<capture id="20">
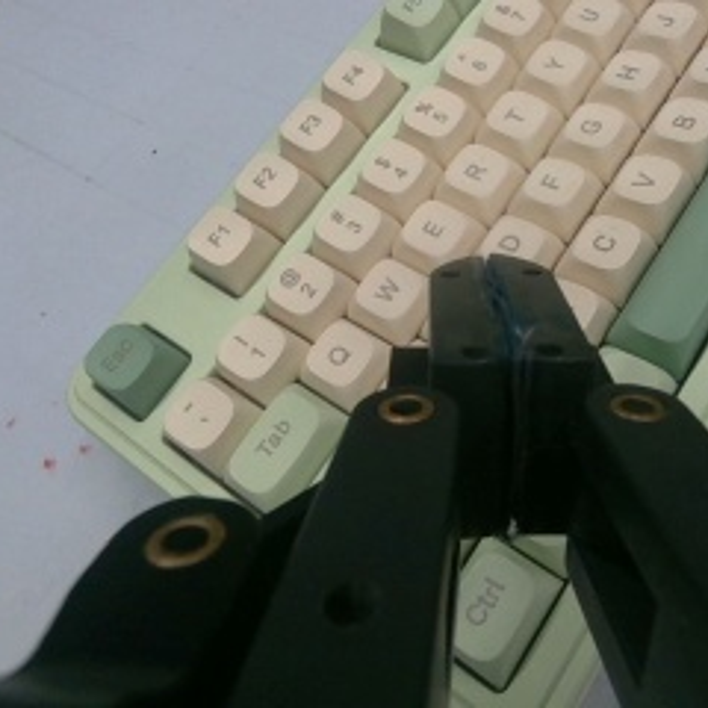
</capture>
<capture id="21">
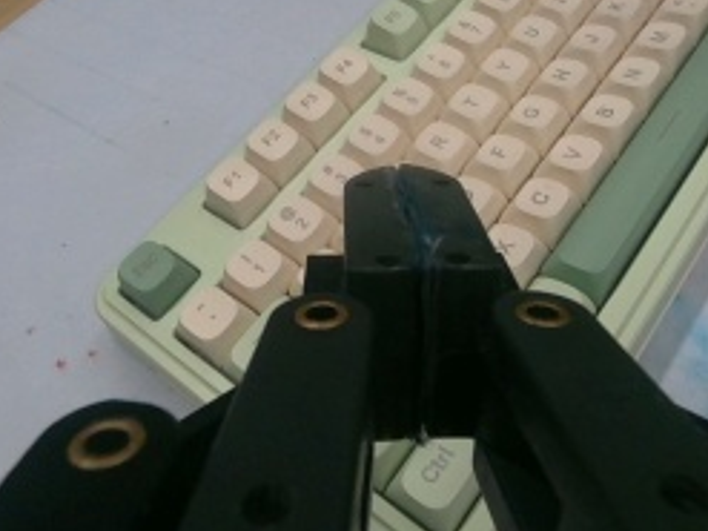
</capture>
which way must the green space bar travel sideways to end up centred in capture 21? left
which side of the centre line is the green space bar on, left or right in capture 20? right
